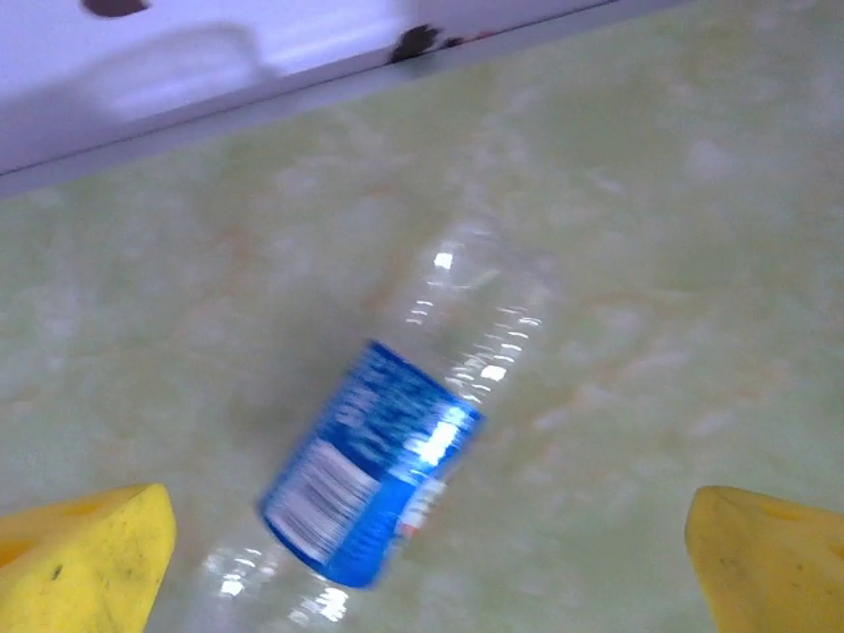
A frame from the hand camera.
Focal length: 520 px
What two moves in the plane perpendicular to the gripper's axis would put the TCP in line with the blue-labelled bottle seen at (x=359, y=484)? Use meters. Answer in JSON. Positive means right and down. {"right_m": -0.024, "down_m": 0.066}
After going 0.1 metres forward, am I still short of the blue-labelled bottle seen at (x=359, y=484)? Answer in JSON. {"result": false}
